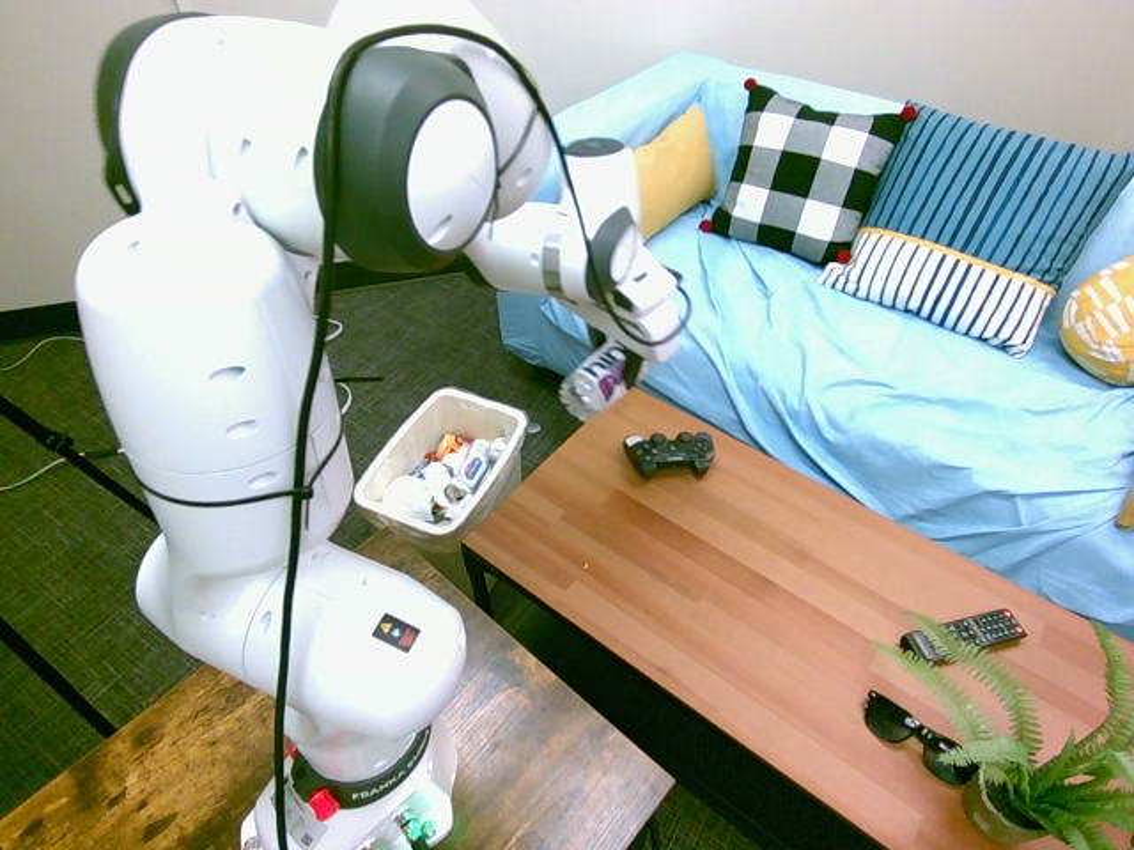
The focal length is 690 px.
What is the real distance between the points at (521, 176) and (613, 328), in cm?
41.3
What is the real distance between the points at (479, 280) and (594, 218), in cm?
14.5
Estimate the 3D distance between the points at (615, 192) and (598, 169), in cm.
3.0
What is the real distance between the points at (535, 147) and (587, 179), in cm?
23.5
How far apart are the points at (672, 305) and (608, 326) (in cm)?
10.5
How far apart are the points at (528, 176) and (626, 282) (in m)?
0.32
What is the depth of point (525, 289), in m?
0.74
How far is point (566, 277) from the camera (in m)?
0.70
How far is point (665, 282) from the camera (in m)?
0.80
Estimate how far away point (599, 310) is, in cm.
88.8
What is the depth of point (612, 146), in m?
0.72
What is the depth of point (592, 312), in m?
0.91
